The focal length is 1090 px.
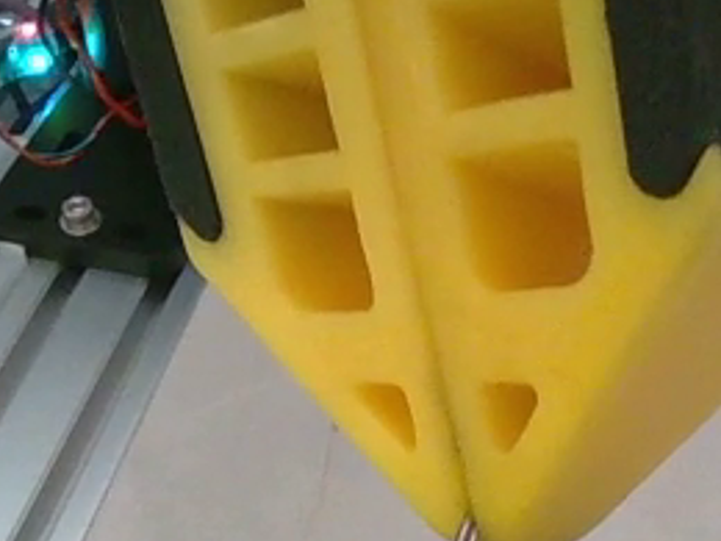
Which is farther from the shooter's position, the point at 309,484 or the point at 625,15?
the point at 309,484

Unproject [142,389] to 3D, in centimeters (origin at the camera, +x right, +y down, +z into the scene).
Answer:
(-6.3, 3.5, 31.9)

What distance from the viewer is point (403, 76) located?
3.09 inches

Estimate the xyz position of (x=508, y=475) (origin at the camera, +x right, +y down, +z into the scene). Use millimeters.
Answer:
(11, 16, 83)

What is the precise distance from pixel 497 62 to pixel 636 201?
16 mm

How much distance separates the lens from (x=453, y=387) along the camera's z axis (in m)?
0.08

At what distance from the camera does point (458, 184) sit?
0.08m

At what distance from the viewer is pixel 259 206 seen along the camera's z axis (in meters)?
0.09

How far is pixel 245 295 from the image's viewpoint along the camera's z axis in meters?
0.10

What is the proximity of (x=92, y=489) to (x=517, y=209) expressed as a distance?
238 mm

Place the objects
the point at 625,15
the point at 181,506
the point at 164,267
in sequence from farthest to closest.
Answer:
the point at 164,267, the point at 181,506, the point at 625,15

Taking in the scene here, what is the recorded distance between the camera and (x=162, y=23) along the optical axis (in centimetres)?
9.2

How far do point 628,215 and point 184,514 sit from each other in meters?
0.24

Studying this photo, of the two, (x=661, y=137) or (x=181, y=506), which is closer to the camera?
(x=661, y=137)

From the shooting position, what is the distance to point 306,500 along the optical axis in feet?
0.95

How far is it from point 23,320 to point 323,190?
0.27 m

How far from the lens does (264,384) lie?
1.042 ft

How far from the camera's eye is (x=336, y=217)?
9.3 centimetres

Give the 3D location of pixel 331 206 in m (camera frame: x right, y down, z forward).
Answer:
(-0.002, -0.005, 0.091)

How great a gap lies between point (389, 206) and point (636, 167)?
0.02 meters

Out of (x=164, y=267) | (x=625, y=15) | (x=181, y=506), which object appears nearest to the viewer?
(x=625, y=15)

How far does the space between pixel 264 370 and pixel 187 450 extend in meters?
0.04
